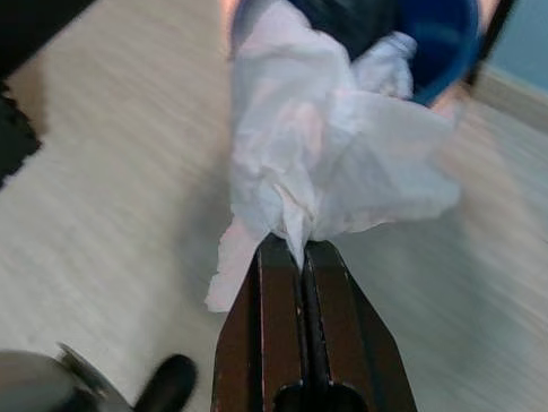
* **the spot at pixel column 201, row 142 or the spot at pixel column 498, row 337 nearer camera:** The spot at pixel column 498, row 337
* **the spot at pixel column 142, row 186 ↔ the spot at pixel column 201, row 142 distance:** 5 inches
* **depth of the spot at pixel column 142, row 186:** 32 inches
